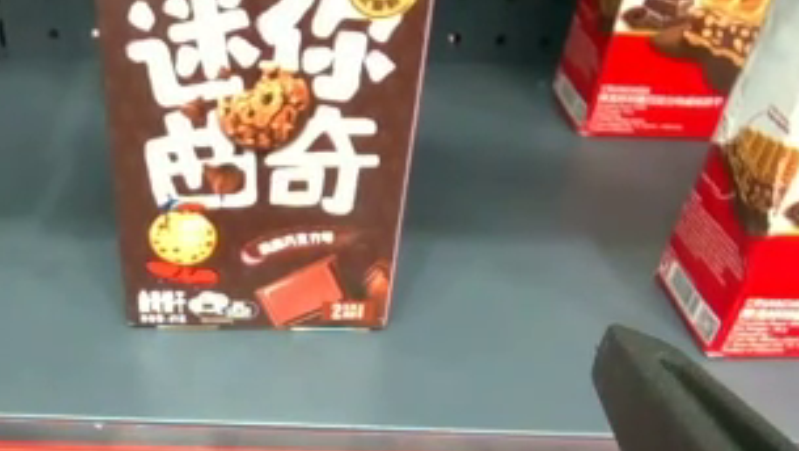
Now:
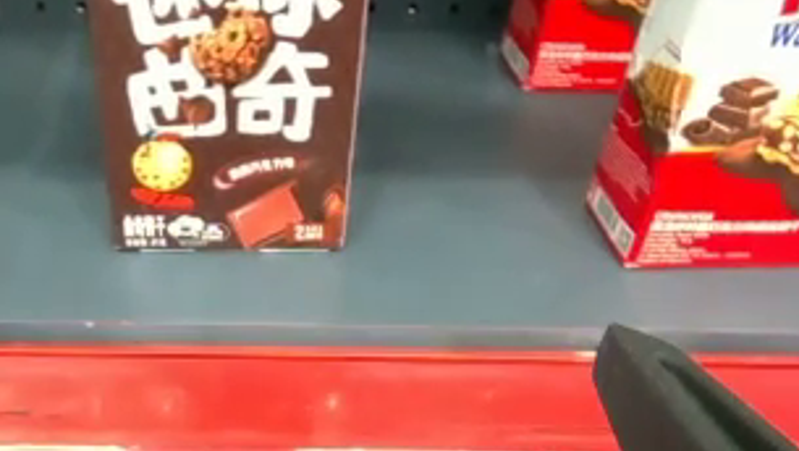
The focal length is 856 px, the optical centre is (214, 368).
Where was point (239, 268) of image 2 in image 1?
[268, 349]
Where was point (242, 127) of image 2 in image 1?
[275, 198]
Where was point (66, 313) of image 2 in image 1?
[72, 404]
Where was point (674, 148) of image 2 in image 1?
[774, 230]
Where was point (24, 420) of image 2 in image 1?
out of view
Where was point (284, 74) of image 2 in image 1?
[324, 141]
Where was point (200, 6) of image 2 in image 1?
[230, 65]
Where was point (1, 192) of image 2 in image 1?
[4, 251]
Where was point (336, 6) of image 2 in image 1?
[388, 67]
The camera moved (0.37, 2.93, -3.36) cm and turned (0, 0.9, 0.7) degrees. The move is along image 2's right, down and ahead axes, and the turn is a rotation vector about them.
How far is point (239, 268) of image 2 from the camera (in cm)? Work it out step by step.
In image 1: (268, 349)
Lens distortion: small
Corrected for the turn = (268, 349) rotated by (0, -0.9, -0.7) degrees = (254, 348)
Parallax in y = 348 - 268 = 80 px
Pixels from centre = 348 - 368 = -20 px
Depth = (focal length * move down - pixels from centre * move ahead) / parallax = (856 * 2.93 - (-20) * (-3.36)) / 80 = (2508.08 - 67.2) / 80 = 2440.88 / 80 = 30.5 cm
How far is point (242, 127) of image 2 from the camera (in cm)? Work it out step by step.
In image 1: (275, 198)
Lens distortion: small
Corrected for the turn = (275, 198) rotated by (0, -0.9, -0.7) degrees = (259, 198)
Parallax in y = 198 - 127 = 71 px
Pixels from centre = 198 - 368 = -170 px
Depth = (focal length * move down - pixels from centre * move ahead) / parallax = (856 * 2.93 - (-170) * (-3.36)) / 71 = (2508.08 - 571.2) / 71 = 1936.88 / 71 = 27.3 cm
